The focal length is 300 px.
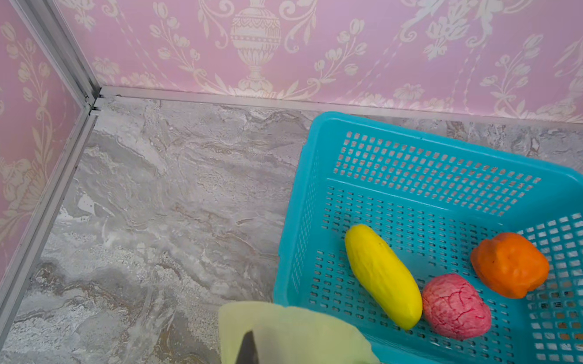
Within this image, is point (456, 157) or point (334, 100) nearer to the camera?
point (456, 157)

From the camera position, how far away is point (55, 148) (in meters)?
0.478

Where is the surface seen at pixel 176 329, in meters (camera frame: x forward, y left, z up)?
(0.356, 0.143, -0.170)

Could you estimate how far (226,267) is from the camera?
15.66 inches

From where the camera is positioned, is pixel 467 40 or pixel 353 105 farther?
pixel 353 105

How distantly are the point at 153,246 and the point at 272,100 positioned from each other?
0.317 metres

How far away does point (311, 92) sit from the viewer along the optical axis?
558 mm

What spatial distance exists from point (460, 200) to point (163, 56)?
20.59 inches

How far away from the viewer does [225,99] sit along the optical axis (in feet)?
1.771

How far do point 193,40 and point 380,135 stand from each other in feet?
1.070

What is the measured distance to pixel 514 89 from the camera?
0.555 metres

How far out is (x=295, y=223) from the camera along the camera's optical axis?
0.335 m

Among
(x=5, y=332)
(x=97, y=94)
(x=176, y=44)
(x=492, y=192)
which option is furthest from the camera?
(x=97, y=94)

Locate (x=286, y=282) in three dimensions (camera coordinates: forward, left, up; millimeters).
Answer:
(303, 7, -95)

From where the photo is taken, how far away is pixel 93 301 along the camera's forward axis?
356 mm

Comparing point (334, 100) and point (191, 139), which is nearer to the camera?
point (191, 139)

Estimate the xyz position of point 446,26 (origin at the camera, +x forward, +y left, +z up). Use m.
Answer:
(0.455, -0.223, 0.212)

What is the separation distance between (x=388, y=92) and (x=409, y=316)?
0.361 metres

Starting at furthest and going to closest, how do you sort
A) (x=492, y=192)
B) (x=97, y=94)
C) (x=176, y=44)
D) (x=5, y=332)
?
(x=97, y=94) → (x=176, y=44) → (x=492, y=192) → (x=5, y=332)

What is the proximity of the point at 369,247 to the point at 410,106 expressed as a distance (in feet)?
1.042

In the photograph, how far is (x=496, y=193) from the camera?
1.456ft

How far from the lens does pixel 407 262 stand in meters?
0.434

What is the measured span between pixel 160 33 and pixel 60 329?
0.419 metres
